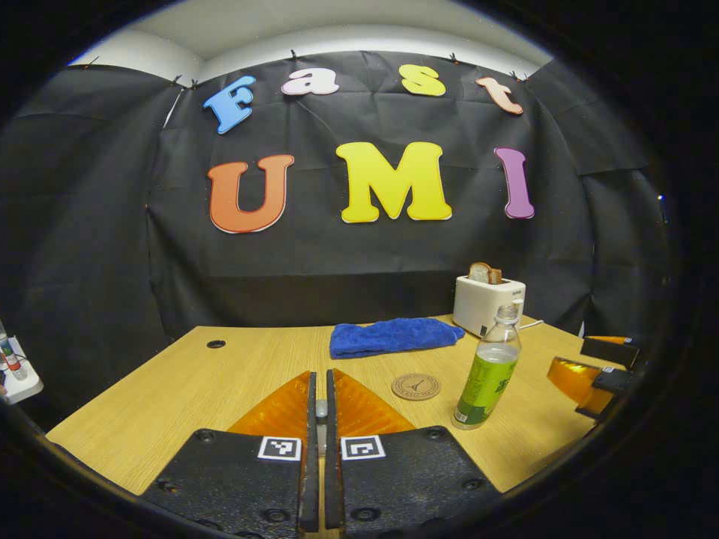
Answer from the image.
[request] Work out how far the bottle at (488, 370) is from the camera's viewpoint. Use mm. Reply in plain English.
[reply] The distance between the lens and the bottle at (488, 370) is 216 millimetres.
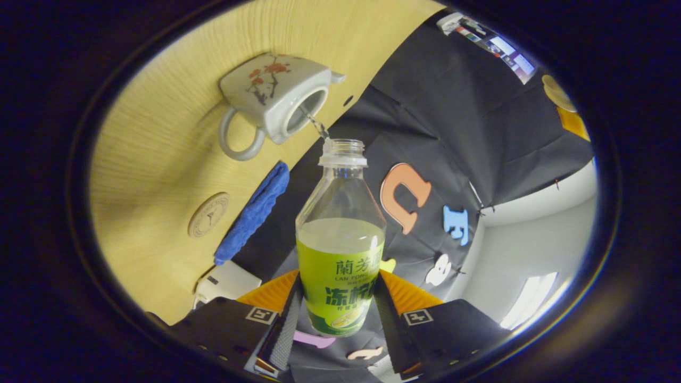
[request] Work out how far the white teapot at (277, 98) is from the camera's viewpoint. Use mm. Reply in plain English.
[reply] The distance between the lens and the white teapot at (277, 98) is 57 millimetres.
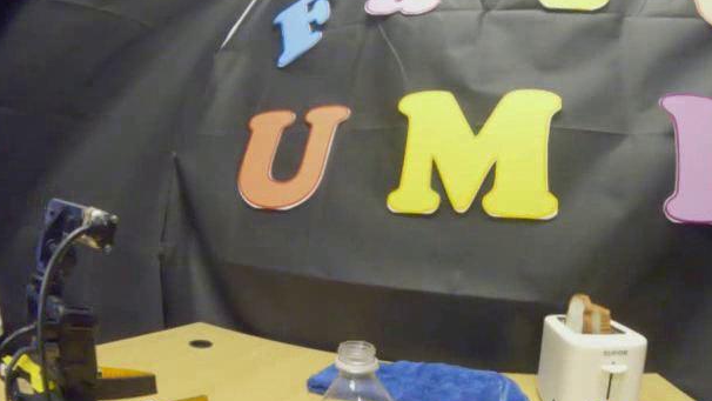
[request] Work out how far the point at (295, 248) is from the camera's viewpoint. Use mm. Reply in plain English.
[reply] The distance between the lens and the point at (295, 248) is 939 millimetres.
